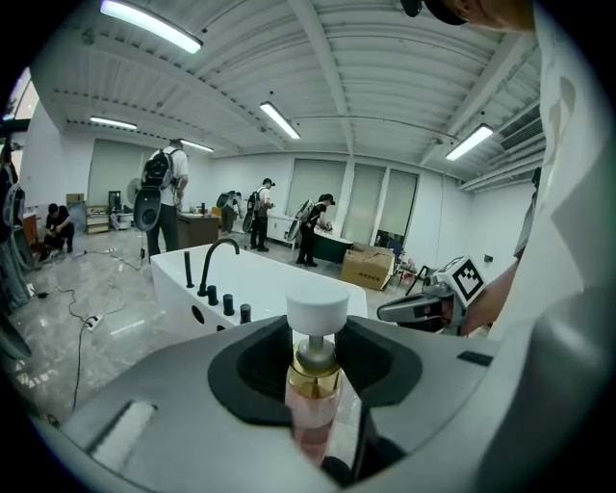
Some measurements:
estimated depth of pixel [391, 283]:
2639 millimeters
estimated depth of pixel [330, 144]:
3337 millimeters
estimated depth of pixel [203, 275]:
594 millimeters
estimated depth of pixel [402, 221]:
3295 millimeters
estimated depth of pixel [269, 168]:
4213 millimeters
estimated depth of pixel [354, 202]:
3666 millimeters
